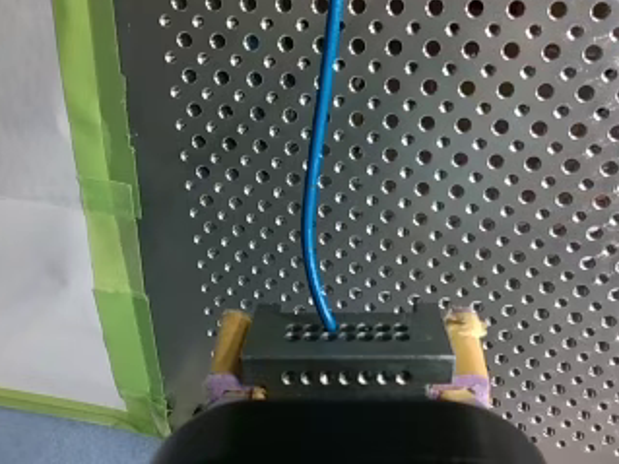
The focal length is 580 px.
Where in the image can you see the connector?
[352, 358]

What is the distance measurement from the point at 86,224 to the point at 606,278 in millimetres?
345

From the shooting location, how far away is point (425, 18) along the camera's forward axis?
0.298 m

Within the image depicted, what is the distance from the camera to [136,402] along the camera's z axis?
49.9 cm

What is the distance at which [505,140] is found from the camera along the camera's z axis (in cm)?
31.9

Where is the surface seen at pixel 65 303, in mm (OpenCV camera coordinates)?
(-188, 56, 463)

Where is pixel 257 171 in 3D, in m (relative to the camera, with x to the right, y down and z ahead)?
(-0.032, -0.037, 0.366)

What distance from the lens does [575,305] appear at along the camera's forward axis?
0.356m

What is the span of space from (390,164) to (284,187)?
2.74 inches

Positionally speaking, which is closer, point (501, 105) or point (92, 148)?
point (501, 105)

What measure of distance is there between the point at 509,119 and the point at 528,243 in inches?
3.09

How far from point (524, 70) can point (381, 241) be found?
13.1 centimetres

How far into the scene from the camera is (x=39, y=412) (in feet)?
1.770

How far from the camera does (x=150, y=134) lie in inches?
14.66

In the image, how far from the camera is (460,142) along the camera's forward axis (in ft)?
1.066

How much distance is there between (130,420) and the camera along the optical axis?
1.691ft
